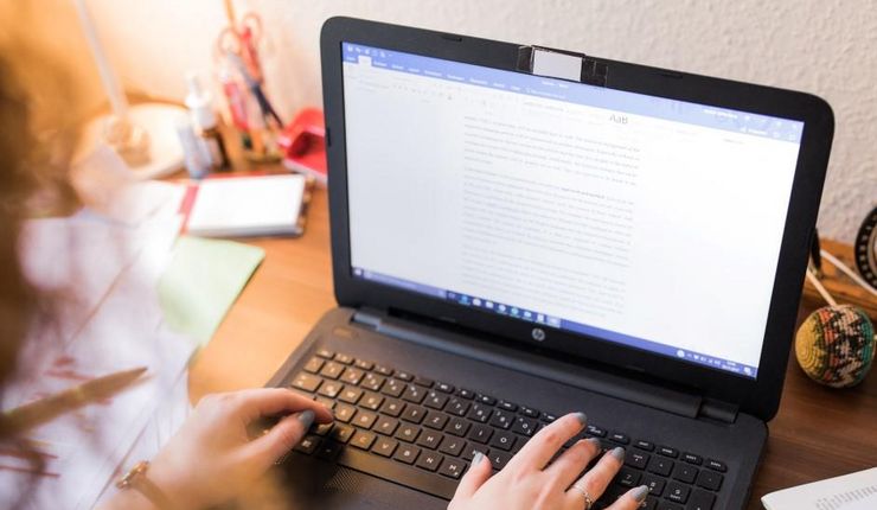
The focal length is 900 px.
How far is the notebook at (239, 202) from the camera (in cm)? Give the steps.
Edge pixels: (191, 210), (303, 205)
True span ≈ 14.5 cm
Apparent span = √((303 - 191)² + (210 - 205)²) = 112 px
Distance = focal length · true span / apparent span = 900 · 14.5 / 112 = 116.5 cm
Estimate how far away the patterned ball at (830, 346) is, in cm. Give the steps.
Edge pixels: (837, 304), (837, 388)
True span ≈ 8.0 cm
Apparent span = 388 - 304 = 84 px
Distance = focal length · true span / apparent span = 900 · 8.0 / 84 = 85.7 cm
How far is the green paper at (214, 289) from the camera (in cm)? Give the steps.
Edge pixels: (261, 249), (196, 347)
True span ≈ 13.9 cm
Apparent span = √((261 - 196)² + (347 - 249)²) = 118 px
Distance = focal length · true span / apparent span = 900 · 13.9 / 118 = 106.0 cm
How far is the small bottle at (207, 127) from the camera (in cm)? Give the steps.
Edge pixels: (188, 75), (226, 170)
True span ≈ 13.7 cm
Apparent span = √((226 - 188)² + (170 - 75)²) = 102 px
Distance = focal length · true span / apparent span = 900 · 13.7 / 102 = 120.9 cm
